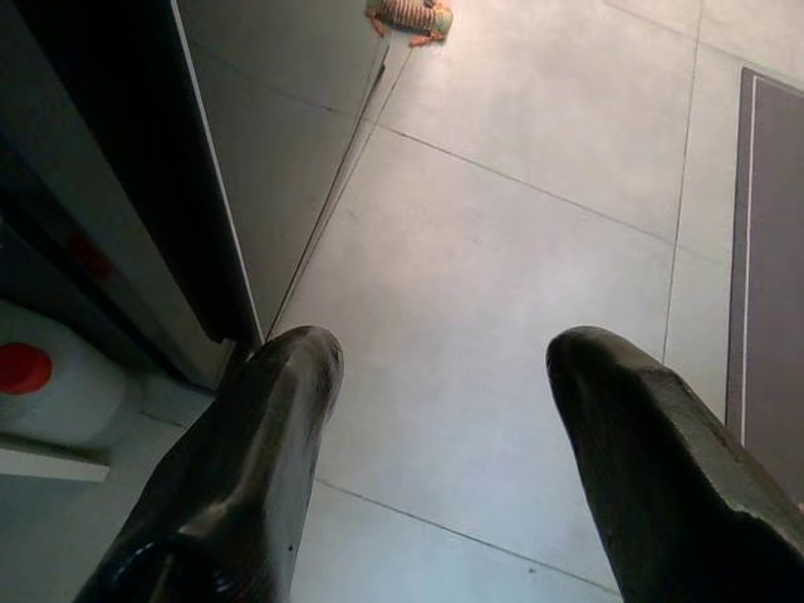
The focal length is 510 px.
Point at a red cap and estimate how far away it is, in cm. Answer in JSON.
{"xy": [44, 378], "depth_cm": 46.6}
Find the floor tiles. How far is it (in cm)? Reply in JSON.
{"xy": [503, 278], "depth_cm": 87.9}
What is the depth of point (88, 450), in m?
0.622
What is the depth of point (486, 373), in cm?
80.6
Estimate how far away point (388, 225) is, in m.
0.878
